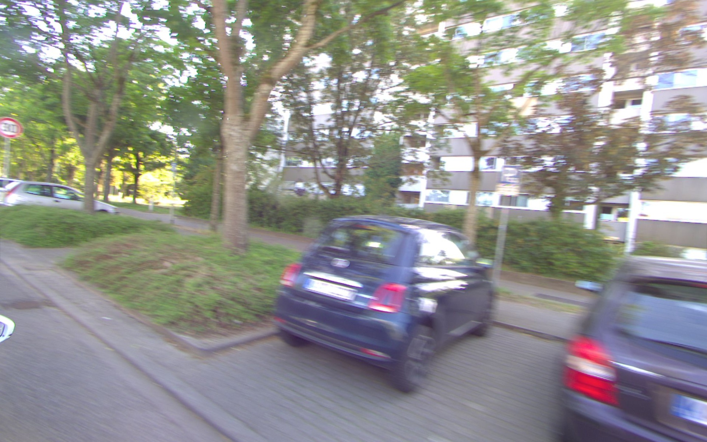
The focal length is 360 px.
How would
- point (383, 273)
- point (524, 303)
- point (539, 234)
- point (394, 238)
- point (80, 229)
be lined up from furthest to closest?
point (539, 234), point (80, 229), point (524, 303), point (394, 238), point (383, 273)

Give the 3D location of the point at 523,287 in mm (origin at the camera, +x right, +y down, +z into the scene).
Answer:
(4592, 1495, 9907)

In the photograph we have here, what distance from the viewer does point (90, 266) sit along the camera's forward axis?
19.5 feet

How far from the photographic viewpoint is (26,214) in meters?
9.43

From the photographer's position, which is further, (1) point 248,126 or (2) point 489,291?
(1) point 248,126

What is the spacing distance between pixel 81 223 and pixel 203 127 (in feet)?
18.0

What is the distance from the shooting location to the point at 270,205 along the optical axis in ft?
61.9

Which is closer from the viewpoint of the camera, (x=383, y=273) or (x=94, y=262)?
(x=383, y=273)

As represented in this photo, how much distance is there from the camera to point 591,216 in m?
26.3

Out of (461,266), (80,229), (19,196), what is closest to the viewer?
(461,266)

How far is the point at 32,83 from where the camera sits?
12.9 meters

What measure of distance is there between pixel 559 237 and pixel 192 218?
19768mm

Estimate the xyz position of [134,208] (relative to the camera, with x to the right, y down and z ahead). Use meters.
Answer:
(-17.23, -1.71, 28.35)

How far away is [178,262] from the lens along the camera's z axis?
17.6 feet

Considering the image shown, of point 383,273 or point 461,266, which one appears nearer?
point 383,273

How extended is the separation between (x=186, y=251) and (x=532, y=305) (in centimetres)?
662

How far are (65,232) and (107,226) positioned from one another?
3.21 ft

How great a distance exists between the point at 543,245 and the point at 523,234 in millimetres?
718

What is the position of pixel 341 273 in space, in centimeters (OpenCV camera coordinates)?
(-12, 37, 328)

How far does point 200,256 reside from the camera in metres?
5.80

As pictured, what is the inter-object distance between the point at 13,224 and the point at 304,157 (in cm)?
1427

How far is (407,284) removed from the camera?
3146 mm

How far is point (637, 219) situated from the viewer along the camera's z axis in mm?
25823
